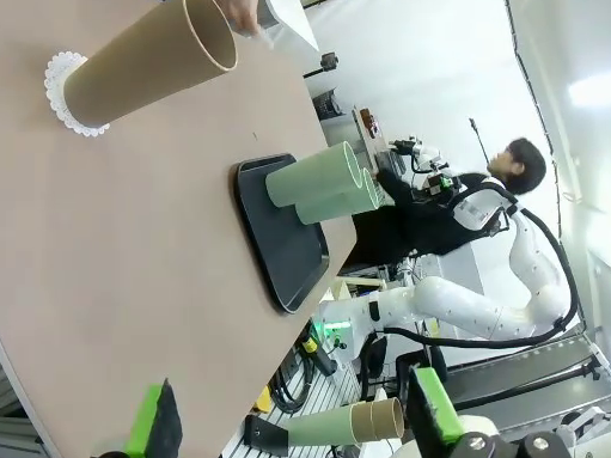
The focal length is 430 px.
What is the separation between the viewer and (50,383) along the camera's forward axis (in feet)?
0.90

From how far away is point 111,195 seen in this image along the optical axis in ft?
1.31

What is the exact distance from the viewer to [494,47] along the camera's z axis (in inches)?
112.14

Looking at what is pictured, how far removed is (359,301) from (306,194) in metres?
0.57

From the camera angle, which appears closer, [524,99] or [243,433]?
[243,433]

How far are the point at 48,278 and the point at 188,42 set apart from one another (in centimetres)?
21.7

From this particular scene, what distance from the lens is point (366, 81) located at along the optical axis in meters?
3.10

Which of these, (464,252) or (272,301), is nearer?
(272,301)

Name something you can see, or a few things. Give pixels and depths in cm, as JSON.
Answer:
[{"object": "tray", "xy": [280, 236], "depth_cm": 77.4}, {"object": "tan cup", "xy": [153, 56], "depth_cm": 32.0}]

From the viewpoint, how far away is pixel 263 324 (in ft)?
2.04

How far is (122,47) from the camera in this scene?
1.069 ft

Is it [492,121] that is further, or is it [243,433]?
[492,121]

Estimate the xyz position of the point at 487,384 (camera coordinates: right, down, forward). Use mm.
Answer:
(1778, 1510, 3792)

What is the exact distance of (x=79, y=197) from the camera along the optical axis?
0.36 metres

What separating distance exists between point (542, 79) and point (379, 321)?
362.6 cm

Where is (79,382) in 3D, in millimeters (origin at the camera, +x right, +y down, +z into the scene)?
(-181, 122, 300)

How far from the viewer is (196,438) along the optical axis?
16.15 inches

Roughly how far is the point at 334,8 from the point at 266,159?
8.683ft
